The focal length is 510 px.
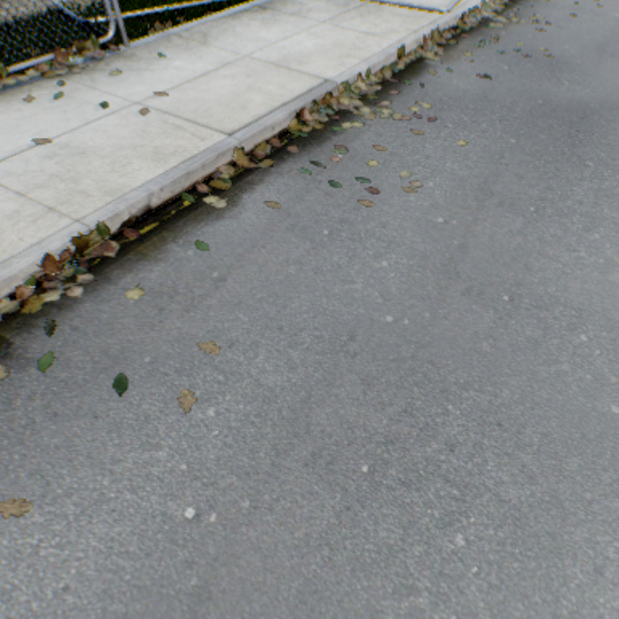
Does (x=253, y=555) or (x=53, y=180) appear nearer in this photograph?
(x=253, y=555)

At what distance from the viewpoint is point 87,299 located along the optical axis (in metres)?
4.19

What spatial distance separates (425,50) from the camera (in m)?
8.07

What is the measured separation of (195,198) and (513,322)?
3188mm

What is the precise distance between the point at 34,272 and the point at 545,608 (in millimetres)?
4188

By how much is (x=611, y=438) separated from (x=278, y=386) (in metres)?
2.20

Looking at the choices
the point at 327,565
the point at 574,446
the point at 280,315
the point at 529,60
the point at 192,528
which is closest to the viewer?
the point at 327,565

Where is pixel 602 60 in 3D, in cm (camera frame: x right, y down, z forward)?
(467, -394, 785)

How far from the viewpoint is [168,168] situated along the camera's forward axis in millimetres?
5204

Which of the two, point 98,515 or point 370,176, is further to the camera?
point 370,176

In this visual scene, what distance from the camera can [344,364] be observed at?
3.60 meters

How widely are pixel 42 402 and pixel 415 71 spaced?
21.4 feet

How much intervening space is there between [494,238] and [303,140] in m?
2.57

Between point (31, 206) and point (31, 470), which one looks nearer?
point (31, 470)

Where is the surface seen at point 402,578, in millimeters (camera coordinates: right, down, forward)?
(489, 1391, 2536)

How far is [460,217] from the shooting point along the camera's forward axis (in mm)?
4838

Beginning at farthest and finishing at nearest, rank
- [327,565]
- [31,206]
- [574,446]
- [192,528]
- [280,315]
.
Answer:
[31,206] > [280,315] > [574,446] > [192,528] > [327,565]

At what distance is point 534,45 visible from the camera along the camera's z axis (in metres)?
8.31

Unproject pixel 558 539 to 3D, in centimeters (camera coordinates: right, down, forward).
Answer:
(138, 127, 260)

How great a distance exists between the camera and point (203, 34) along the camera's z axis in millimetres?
7949

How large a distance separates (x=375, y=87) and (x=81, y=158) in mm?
3839

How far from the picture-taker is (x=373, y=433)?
3173 mm

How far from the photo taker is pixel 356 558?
263 cm
